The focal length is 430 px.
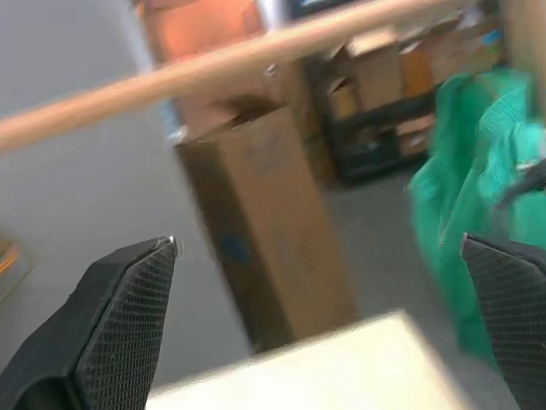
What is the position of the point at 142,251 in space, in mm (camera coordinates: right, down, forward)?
(-27, 10, 88)

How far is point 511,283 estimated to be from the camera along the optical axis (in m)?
0.082

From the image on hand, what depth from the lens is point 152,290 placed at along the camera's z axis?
0.089 meters

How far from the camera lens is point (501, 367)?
86 mm

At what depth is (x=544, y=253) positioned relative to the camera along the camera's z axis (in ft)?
0.259

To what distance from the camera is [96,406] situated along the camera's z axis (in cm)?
6.3

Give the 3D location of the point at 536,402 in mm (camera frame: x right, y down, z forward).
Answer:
(48, 36, 74)

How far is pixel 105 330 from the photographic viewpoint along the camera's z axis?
6.7 cm

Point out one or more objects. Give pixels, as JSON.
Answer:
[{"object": "shorts", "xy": [483, 183]}]

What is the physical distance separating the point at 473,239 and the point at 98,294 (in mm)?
83

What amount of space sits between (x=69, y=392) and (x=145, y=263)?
1.17 inches

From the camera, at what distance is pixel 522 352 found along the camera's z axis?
3.08 inches

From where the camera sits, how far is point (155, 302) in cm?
8.9
